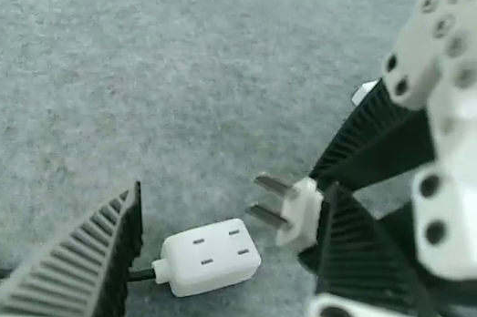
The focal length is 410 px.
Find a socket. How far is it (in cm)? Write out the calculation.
Pixel: (208, 256)
Edge pixels: (154, 273), (255, 244)
Apparent size = √((255 − 154)² + (273 − 244)²) = 105 px
True size ≈ 5.6 cm
Depth = focal length × true size / apparent size = 410 × 5.6 / 105 = 21.9 cm
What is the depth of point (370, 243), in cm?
9.6
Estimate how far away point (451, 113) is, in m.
0.09
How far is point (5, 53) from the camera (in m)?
0.32
